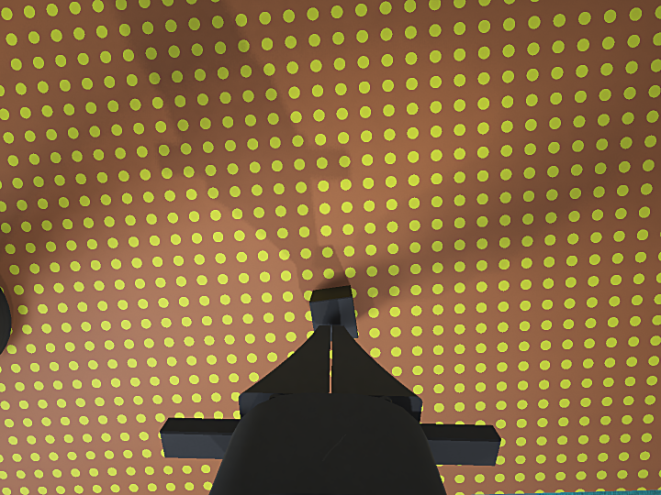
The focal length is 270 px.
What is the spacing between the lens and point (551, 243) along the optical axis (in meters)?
0.177

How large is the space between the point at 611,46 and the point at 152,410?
1.283 feet

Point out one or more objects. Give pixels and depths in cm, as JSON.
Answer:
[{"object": "cube", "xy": [333, 309], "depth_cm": 15.9}]

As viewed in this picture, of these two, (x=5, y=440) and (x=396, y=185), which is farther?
(x=5, y=440)

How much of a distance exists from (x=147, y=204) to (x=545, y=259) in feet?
0.888

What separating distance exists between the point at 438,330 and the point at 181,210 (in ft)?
0.640

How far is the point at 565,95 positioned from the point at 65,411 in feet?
1.346

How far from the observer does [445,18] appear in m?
0.162

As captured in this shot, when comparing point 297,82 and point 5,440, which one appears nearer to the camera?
point 297,82

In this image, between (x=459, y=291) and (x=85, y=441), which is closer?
(x=459, y=291)

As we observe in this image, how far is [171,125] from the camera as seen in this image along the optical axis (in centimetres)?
17.3

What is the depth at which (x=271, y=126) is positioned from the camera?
172 millimetres

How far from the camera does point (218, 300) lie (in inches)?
7.37

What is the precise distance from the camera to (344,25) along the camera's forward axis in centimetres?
16.3

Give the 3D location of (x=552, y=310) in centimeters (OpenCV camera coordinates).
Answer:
(15.2, 4.3, 18.2)

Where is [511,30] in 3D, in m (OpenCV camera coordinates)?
(0.110, -0.132, 0.161)

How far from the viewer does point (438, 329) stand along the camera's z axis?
18.6 centimetres

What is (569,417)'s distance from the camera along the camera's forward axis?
192 mm
